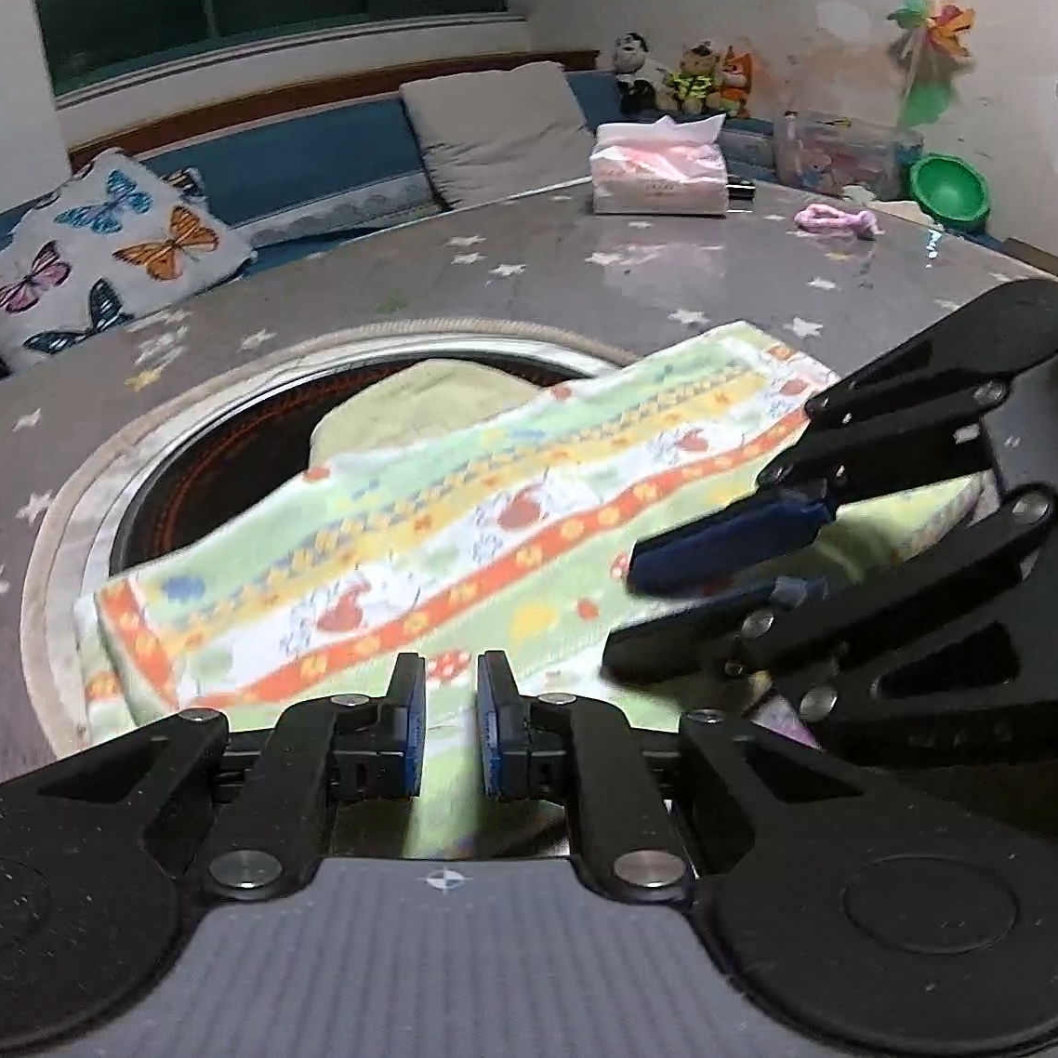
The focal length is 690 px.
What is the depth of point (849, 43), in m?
1.493
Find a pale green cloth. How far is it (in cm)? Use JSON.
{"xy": [406, 398], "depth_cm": 31.4}
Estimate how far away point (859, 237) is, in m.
0.486
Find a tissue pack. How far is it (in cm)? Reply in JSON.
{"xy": [658, 170], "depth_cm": 53.3}
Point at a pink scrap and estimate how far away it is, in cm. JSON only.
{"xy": [839, 219], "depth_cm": 48.4}
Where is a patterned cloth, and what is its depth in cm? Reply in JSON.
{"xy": [443, 538], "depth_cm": 21.9}
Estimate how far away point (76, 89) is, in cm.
179.4
